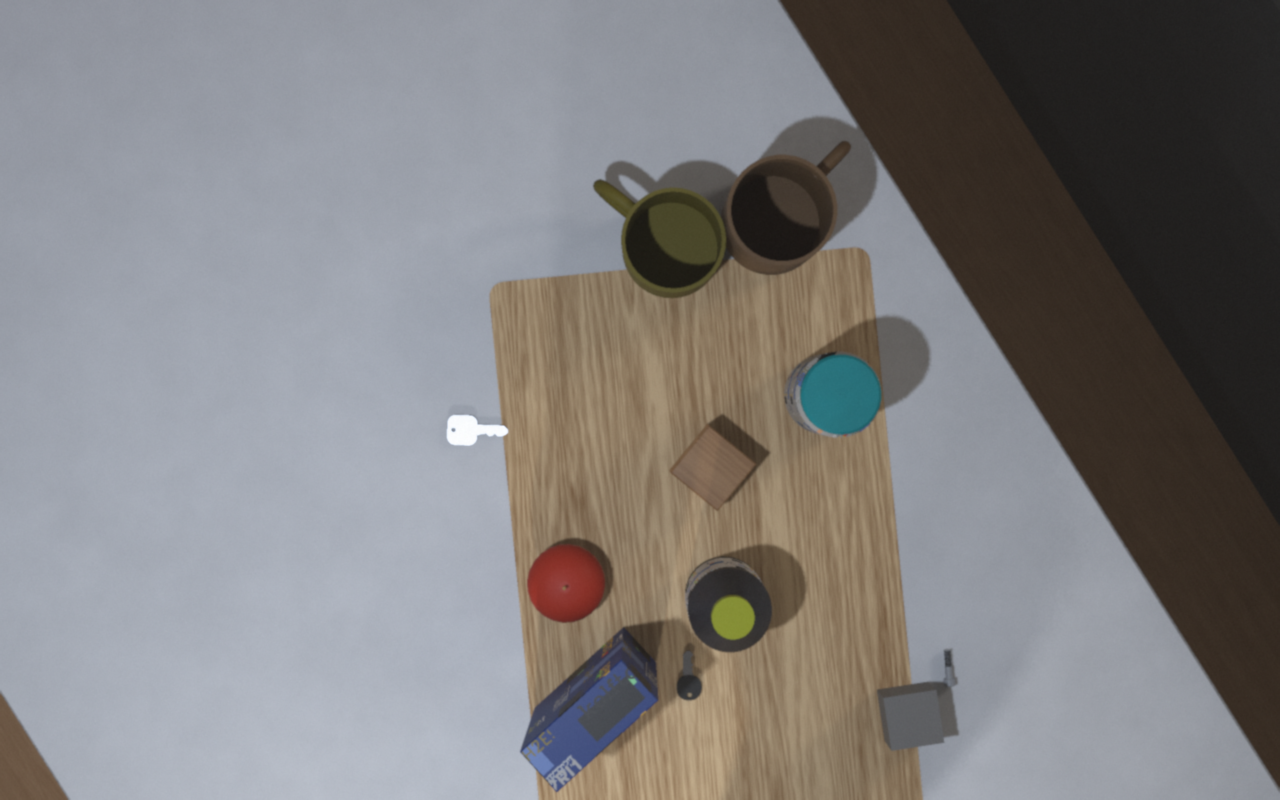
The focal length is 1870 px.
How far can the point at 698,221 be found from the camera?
4.768 feet

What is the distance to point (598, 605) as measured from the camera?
1.427 meters

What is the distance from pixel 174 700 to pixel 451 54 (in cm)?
55.0

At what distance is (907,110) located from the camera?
2.083 metres

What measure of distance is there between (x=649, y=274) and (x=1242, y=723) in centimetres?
102.7

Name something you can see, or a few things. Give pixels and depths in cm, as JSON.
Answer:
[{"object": "bolt", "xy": [948, 670], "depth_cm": 145.2}, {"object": "bottle", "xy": [727, 604], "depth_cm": 131.0}]

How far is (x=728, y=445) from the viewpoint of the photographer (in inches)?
55.57

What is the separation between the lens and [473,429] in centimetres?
145.5

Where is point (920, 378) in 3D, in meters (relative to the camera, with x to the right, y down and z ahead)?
(0.219, -0.017, 1.458)

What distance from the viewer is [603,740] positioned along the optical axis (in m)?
1.278

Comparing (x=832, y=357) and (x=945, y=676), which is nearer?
(x=832, y=357)

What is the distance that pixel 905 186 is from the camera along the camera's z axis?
208.3 cm

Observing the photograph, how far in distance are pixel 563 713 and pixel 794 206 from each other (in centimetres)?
44.1

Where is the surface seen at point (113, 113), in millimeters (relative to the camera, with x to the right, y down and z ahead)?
(-411, -224, 1458)

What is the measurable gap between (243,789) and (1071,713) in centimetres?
65.1

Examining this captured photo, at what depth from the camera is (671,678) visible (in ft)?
4.787
